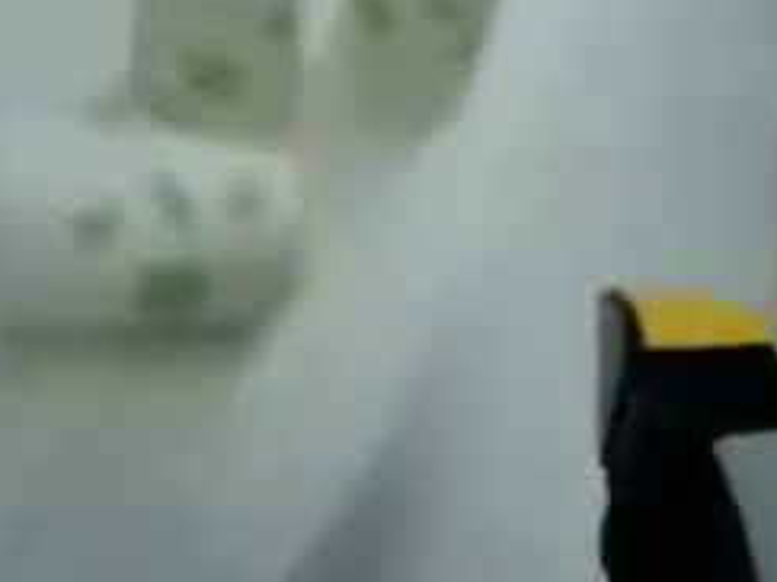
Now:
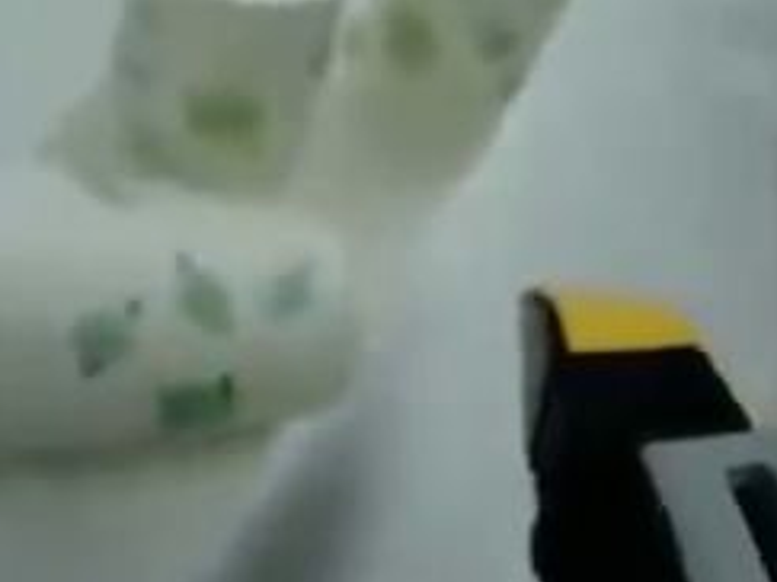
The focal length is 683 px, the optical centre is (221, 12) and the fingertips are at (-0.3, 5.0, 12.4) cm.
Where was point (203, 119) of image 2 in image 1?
[197, 79]
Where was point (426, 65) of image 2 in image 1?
[389, 31]
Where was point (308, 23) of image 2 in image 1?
out of view
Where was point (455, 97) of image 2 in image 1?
[416, 57]
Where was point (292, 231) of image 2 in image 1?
[256, 155]
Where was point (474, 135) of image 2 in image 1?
[447, 93]
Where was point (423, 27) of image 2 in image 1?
out of view
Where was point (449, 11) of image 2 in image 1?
out of view
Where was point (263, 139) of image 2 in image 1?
[247, 93]
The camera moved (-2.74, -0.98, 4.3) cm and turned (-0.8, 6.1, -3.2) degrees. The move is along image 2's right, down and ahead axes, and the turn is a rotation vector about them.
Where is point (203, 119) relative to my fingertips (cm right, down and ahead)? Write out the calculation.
Match in image 1: (197, 79)
Lens distortion: small
Without the rotation = (197, 79) rotated by (0.8, -6.1, 3.2) degrees = (120, 66)
Parallax in x = 120 − 203 = -83 px
Pixels from centre = 120 − 221 = -101 px
Depth = (focal length × move right − pixels from centre × move ahead) / parallax = (683 × (-2.74) − (-101) × 4.3) / (-83) = (-1871.42 − (-434.3)) / (-83) = -1437.12 / (-83) = 17.3 cm
Right of the camera = (x − centre x) × depth / focal length = (203 − 221) × 17.3 / 683 = -0.5 cm
Down from the camera = (y − centre y) × depth / focal length = (119 − 12) × 17.3 / 683 = 2.7 cm
From the fingertips = (right, down, depth) − fingertips = (-0.5, 2.7, 17.3) − (-0.3, 5.0, 12.4) = (-0.2, -2.3, 4.9) cm
Would closing now pinch that exact spot? no
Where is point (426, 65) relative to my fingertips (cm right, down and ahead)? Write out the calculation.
Match in image 1: (389, 31)
Lens distortion: small
Without the rotation = (389, 31) rotated by (0.8, -6.1, 3.2) degrees = (313, 28)
Parallax in x = 313 − 426 = -113 px
Pixels from centre = 313 − 221 = 92 px
Depth = (focal length × move right − pixels from centre × move ahead) / parallax = (683 × (-2.74) − 92 × 4.3) / (-113) = (-1871.42 − 395.6) / (-113) = -2267.02 / (-113) = 20.1 cm
Right of the camera ≈ 6.2 cm
Down from the camera ≈ 1.6 cm
From the fingertips = (right, down, depth) − fingertips = (6.2, 1.6, 20.1) − (-0.3, 5.0, 12.4) = (6.5, -3.4, 7.7) cm
Would closing now pinch that exact spot? no
